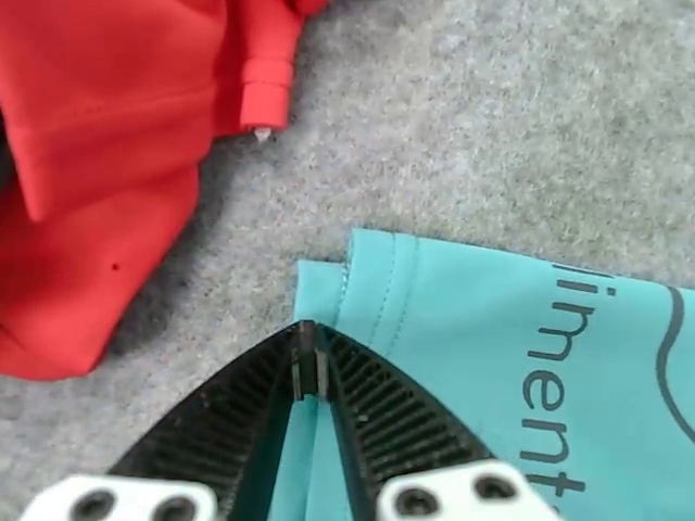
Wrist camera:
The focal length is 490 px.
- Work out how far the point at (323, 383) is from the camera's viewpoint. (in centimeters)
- 11.9 centimeters from the camera.
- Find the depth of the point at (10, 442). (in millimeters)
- 144 millimeters from the camera.
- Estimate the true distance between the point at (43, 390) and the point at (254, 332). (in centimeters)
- About 6.4 centimeters.
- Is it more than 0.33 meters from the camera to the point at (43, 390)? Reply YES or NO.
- NO.
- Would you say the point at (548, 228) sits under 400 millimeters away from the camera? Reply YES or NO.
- YES.
